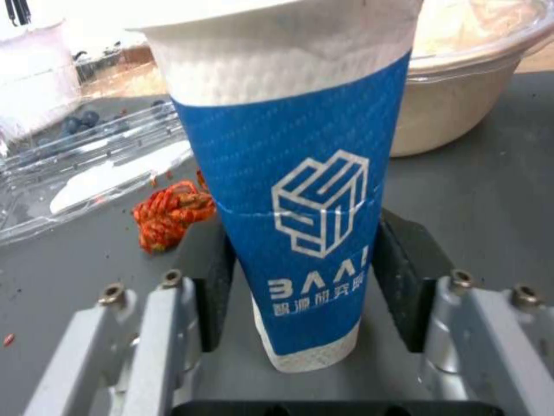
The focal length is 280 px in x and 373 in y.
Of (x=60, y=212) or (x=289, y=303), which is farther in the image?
(x=60, y=212)

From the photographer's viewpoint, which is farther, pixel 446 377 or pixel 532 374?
pixel 446 377

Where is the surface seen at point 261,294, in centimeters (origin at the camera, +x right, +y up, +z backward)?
(-0.6, -2.2, -9.6)

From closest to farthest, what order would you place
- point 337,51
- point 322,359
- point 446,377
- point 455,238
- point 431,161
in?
1. point 337,51
2. point 446,377
3. point 322,359
4. point 455,238
5. point 431,161

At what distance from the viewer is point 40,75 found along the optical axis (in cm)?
38.0

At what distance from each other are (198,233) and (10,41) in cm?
41.1

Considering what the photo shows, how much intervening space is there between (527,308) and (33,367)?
22.6 centimetres

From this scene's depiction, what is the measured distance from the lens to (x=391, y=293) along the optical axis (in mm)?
99

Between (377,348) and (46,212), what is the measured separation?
290 millimetres

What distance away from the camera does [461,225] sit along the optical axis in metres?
0.18

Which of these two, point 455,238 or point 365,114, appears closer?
point 365,114

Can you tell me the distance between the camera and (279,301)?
9.5 centimetres

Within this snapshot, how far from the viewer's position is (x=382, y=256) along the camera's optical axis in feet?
0.34

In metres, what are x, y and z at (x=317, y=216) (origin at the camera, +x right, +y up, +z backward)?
(0.010, -0.002, -0.075)

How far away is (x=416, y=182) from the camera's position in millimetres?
216

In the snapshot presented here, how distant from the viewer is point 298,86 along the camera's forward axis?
0.06 meters

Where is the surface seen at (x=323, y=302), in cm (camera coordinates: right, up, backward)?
(1.5, -2.4, -9.6)

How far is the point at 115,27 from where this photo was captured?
26.74 inches

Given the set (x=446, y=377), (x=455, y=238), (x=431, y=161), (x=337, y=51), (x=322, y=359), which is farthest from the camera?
(x=431, y=161)

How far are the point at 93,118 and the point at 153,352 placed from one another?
351 mm

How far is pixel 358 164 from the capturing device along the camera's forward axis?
7.0cm

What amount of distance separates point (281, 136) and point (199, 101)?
0.02m

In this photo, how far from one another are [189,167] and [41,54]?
0.29 metres
